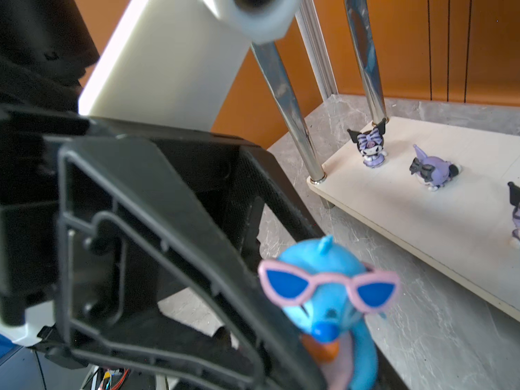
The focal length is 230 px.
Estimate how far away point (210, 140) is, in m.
0.094
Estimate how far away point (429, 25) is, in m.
0.469
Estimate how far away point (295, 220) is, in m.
0.094
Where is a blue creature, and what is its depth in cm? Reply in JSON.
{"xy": [324, 288], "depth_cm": 5.2}
